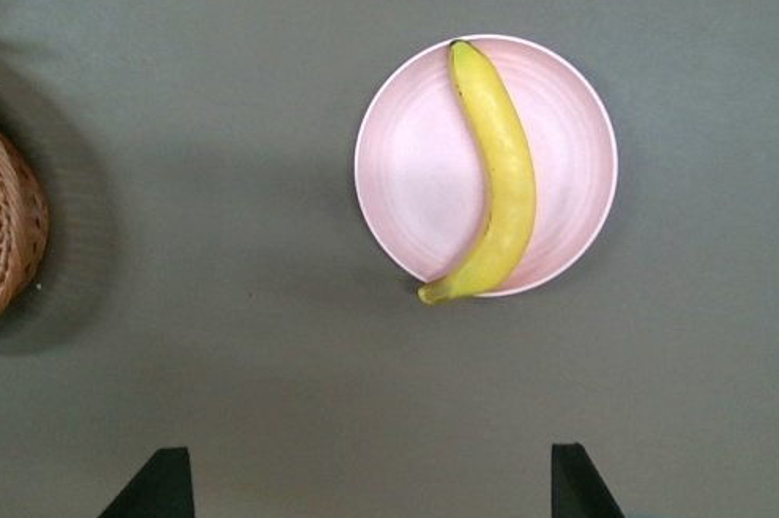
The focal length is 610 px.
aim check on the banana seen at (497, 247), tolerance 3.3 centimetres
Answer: no
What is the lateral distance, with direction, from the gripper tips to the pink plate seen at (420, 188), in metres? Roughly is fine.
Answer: 0.02 right
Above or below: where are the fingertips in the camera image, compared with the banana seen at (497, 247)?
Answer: below
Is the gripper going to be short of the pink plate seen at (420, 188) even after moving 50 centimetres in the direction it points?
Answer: no
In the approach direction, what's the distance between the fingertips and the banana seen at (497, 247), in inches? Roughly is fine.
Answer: 11
